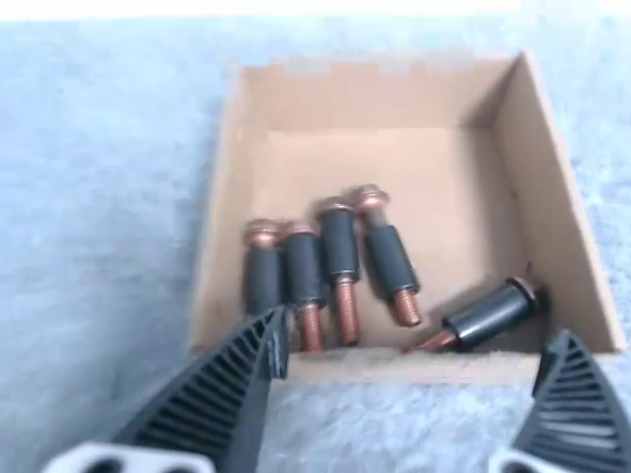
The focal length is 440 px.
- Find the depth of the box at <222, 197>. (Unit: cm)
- 19.8 centimetres from the camera.
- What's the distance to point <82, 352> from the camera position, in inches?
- Around 8.6 inches.
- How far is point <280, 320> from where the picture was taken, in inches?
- Looks like 4.4 inches.
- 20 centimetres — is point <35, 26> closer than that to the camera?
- No.
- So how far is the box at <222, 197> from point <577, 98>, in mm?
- Looks like 232 millimetres.
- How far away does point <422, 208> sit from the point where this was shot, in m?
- The depth is 0.247 metres.
